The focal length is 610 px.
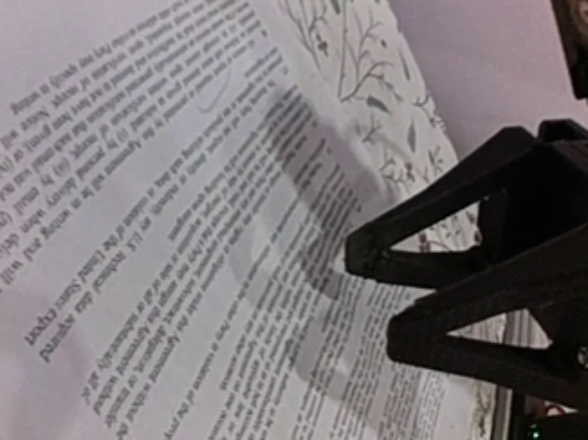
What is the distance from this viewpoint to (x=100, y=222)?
14.3 centimetres

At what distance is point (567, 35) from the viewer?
0.534 ft

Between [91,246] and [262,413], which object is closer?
[91,246]

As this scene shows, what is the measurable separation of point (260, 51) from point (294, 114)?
0.095 feet

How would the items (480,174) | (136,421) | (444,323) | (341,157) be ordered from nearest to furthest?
(136,421)
(444,323)
(480,174)
(341,157)

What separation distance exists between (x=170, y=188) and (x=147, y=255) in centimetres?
2.4

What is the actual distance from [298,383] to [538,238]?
99 mm

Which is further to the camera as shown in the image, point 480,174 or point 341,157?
point 341,157

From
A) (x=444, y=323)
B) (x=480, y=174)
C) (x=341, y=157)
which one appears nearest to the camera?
(x=444, y=323)

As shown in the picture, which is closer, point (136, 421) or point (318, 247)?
point (136, 421)

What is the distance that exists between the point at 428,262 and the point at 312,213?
5.0 cm

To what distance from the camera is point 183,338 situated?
0.16 m

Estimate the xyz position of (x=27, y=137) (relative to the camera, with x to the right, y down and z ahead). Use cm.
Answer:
(-6.1, -1.9, 13.1)

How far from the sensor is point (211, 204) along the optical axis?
186mm

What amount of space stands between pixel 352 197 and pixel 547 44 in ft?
0.98

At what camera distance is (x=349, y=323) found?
23.7cm

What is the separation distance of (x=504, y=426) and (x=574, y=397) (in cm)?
25.1

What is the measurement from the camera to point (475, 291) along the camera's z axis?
158 millimetres

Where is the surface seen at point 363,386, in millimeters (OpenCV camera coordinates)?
(27, 66, 236)

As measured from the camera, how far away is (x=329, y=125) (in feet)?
0.90

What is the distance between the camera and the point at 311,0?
1.010 feet

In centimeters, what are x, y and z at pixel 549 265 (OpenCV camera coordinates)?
(6.8, 1.2, 15.3)

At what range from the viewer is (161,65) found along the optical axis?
0.589 ft
